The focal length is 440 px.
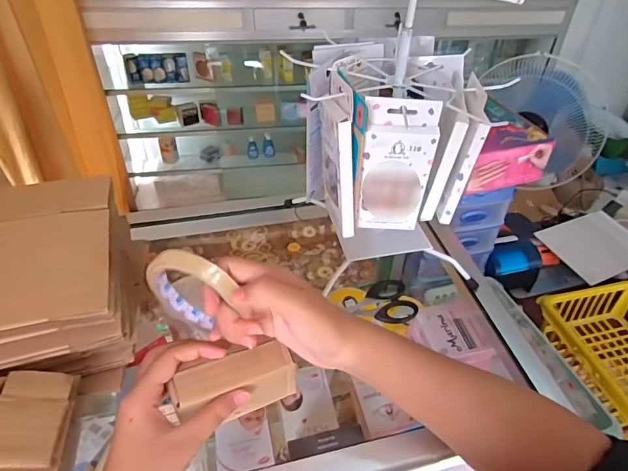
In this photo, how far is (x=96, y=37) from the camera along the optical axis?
1.656m

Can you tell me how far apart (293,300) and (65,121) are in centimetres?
131.3

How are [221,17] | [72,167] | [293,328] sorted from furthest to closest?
[221,17] → [72,167] → [293,328]

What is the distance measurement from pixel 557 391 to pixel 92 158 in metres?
1.491

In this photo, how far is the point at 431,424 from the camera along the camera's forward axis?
35.4 centimetres

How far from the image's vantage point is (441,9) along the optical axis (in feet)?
5.558

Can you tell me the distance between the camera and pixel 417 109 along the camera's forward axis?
37.7 cm

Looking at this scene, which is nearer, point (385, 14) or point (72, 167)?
point (72, 167)

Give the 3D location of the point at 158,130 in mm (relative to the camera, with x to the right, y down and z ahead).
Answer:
(-655, -448, 1914)

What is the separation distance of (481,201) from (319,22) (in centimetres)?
121.5

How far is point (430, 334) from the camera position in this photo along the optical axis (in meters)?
0.526

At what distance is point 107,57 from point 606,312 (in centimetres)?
196.6

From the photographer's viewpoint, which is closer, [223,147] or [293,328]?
[293,328]

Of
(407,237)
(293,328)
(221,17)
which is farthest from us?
(221,17)

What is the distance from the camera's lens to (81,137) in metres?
1.431

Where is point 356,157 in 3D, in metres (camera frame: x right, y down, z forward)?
(0.039, -0.069, 0.391)

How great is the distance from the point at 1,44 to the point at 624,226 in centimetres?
139.3

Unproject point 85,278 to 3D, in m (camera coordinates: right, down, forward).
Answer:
(-0.198, 0.037, 0.394)

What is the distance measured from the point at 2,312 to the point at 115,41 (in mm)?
1601

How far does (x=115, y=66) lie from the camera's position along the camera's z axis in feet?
6.266

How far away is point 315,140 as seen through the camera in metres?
0.451

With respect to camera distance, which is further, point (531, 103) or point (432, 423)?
point (531, 103)

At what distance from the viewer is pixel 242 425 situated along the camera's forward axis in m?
0.596
